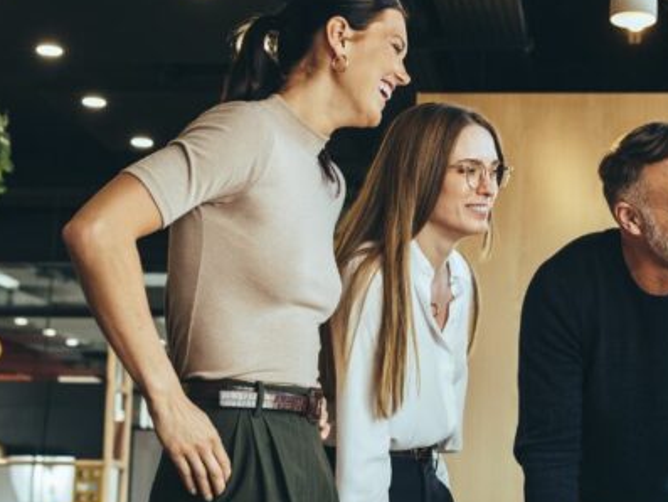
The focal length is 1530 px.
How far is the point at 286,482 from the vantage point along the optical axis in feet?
6.75

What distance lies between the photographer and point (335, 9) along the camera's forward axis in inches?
91.5

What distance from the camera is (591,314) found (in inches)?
111

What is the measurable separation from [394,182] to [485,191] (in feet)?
0.57

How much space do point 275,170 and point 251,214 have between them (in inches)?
2.8

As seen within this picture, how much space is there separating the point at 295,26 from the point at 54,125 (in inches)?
349

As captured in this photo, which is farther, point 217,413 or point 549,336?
point 549,336

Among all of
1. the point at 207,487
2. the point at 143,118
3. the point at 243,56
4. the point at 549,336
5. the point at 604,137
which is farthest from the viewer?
the point at 143,118

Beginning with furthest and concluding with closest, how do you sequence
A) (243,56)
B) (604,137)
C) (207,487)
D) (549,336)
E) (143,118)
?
(143,118)
(604,137)
(549,336)
(243,56)
(207,487)

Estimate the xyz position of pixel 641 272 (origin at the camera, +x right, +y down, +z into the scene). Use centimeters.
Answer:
(58, 4, 286)

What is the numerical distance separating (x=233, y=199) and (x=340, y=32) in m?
0.34

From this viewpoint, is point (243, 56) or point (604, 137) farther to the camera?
point (604, 137)

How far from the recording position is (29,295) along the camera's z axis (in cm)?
1268

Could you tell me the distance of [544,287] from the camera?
2.85 m

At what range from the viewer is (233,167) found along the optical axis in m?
2.12

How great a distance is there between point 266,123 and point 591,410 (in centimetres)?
98

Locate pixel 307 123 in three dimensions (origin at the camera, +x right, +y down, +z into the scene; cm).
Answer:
(-4, -19, 230)

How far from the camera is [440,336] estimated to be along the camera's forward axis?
2652 mm

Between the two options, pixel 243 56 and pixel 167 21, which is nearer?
pixel 243 56

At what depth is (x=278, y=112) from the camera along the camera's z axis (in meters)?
2.24

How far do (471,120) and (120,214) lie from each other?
2.97 ft

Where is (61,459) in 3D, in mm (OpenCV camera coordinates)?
(-1900, 1458, 10852)

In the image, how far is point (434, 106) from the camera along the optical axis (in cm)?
269
